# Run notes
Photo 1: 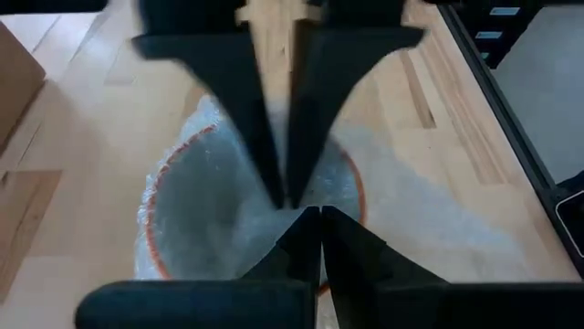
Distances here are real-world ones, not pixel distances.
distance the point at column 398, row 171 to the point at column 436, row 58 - 6.4 in
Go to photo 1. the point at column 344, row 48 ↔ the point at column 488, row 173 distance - 8.4 in
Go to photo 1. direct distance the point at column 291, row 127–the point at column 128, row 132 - 8.3 in
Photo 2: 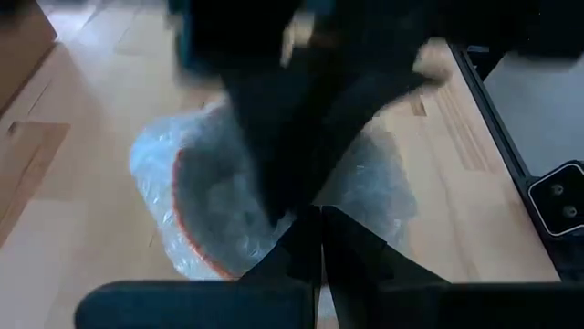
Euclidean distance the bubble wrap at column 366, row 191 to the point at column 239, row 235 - 2.4 in
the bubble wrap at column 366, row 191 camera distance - 5.2 in
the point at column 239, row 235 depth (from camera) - 5.2 in
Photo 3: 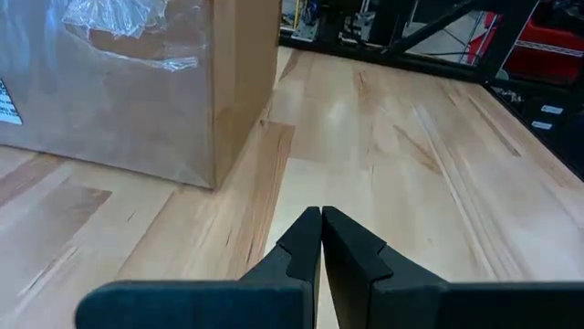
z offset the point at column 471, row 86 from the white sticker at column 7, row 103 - 14.0 in
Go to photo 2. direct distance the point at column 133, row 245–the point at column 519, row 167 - 12.5 in
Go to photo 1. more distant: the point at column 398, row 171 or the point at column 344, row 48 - the point at column 398, row 171
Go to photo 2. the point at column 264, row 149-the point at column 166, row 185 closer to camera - the point at column 264, row 149
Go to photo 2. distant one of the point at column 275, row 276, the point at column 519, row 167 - the point at column 519, row 167
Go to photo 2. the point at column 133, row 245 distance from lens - 7.9 in
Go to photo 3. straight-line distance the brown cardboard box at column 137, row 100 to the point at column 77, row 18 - 2.4 in
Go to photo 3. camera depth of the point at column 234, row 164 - 11.2 in
